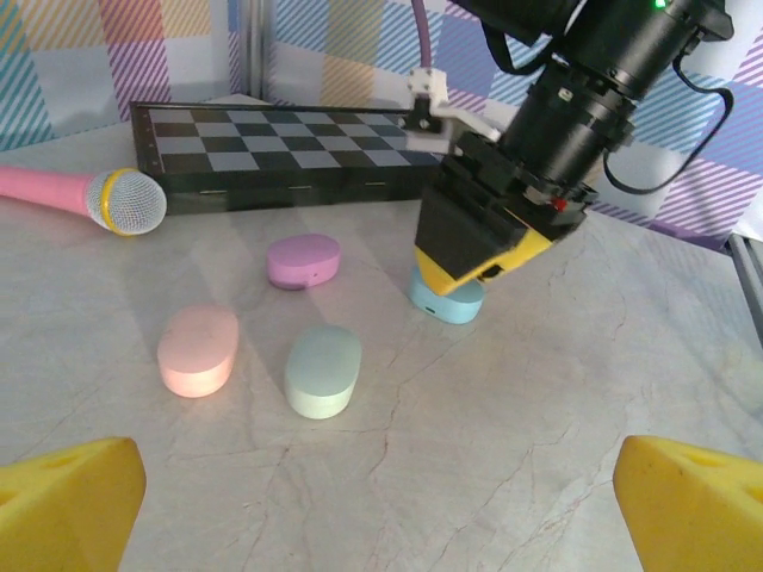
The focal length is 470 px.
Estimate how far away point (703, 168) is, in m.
0.574
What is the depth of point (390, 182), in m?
0.487
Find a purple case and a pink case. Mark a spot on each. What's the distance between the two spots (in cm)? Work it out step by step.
Purple case: pixel (304, 261), depth ≈ 34.5 cm
Pink case: pixel (199, 348), depth ≈ 25.9 cm
Difference across the image ≈ 7.0 cm
Depth difference = 34.5 − 25.9 = 8.6 cm
Straight-line distance = √(difference across the image² + depth difference²) = √(7.0² + 8.6²) = 11.1 cm
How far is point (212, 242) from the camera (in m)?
0.389
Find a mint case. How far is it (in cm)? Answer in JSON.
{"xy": [323, 371], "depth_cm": 26.1}
